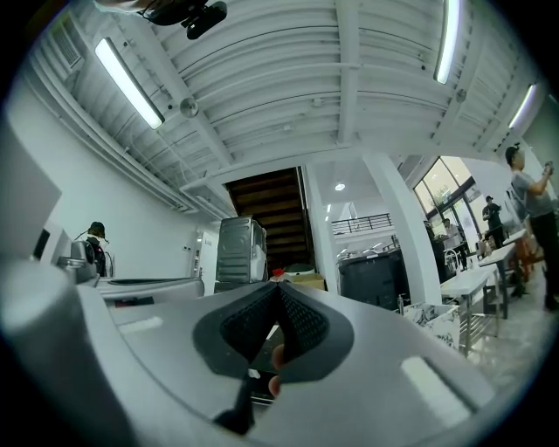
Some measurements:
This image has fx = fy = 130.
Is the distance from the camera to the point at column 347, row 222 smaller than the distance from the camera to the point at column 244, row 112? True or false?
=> False.
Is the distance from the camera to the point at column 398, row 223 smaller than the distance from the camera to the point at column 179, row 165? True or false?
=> True.
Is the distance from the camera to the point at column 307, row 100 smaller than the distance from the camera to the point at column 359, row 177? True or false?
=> True.
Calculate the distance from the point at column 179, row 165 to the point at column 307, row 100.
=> About 2.17 m, straight-line.
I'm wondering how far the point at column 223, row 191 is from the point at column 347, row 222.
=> Looks like 5.97 m.
